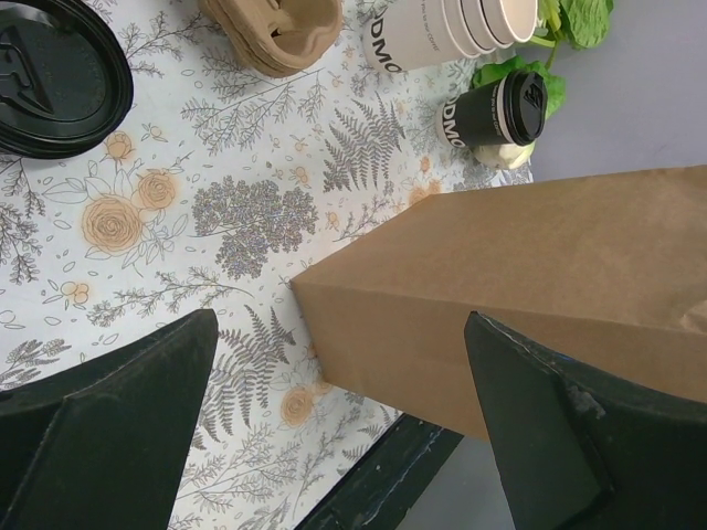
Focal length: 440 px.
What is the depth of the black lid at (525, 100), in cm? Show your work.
Physical span ≈ 8.0 cm
Endpoints: (525, 72), (525, 144)
Span in the image = 144 − 72 = 72 px
Depth = focal length × physical span / span in the image = 440 × 8.0 / 72 = 48.9 cm
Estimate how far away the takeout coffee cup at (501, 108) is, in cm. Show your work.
Physical span ≈ 13.3 cm
Endpoints: (438, 111), (546, 107)
Span in the image = √((546 − 438)² + (111 − 107)²) = 108 px
Depth = focal length × physical span / span in the image = 440 × 13.3 / 108 = 54.2 cm
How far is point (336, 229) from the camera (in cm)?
45.6
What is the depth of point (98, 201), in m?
0.296
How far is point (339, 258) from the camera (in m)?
0.432
